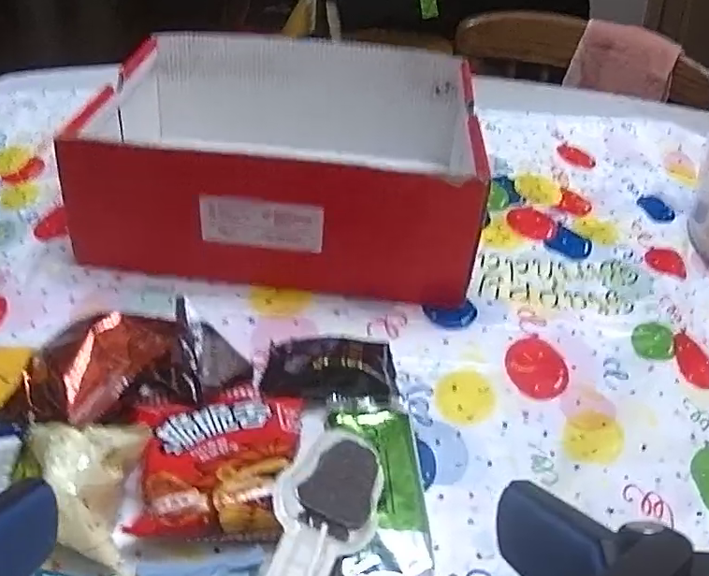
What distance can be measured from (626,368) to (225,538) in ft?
0.939

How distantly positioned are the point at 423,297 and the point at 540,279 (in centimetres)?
10.4

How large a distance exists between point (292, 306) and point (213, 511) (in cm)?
18.9

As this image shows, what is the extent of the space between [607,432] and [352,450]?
0.168 m

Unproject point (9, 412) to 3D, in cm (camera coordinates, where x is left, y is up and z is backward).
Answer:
(19.8, -7.1, -36.3)

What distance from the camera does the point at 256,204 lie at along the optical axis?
437 millimetres

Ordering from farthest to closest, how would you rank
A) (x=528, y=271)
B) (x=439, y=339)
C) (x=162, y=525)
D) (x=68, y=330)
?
1. (x=528, y=271)
2. (x=439, y=339)
3. (x=68, y=330)
4. (x=162, y=525)

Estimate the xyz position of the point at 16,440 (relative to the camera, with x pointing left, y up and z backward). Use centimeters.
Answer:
(17.6, -7.9, -32.8)

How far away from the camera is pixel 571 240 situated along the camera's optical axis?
565mm

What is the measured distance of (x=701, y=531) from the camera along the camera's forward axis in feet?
1.147

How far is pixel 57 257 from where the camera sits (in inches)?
19.43

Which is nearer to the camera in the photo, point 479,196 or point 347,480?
point 347,480

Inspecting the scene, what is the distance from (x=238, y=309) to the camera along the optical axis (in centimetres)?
46.3

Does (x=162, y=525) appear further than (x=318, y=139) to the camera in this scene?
No

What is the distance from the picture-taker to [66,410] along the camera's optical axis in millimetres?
319

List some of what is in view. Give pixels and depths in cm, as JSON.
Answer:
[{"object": "red snack pack", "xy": [218, 463], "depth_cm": 33.2}, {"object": "green ice-cream wrapper", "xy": [399, 481], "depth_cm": 34.5}, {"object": "balloon-print tablecloth", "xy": [597, 397], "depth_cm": 42.7}, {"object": "open red box", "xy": [279, 210], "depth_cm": 43.9}, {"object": "brown foil bag", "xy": [101, 369], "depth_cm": 33.9}]

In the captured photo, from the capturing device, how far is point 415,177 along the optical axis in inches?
16.25

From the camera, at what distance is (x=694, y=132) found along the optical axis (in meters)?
0.786
